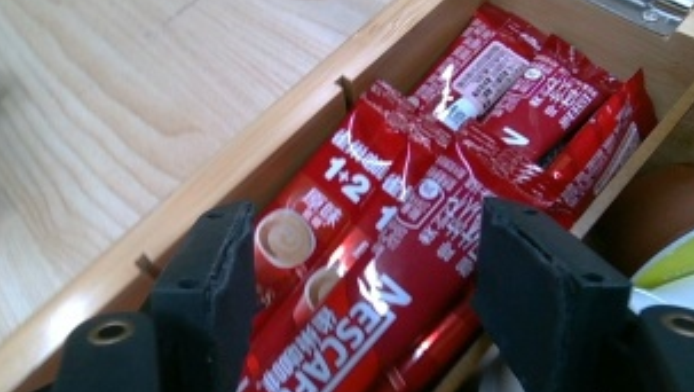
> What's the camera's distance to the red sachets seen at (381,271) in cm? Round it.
11
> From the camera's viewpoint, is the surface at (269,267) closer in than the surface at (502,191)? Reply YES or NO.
NO
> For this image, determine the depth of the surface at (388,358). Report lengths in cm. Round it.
11
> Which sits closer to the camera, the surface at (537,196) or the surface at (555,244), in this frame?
surface at (555,244)
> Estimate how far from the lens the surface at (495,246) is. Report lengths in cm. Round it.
9
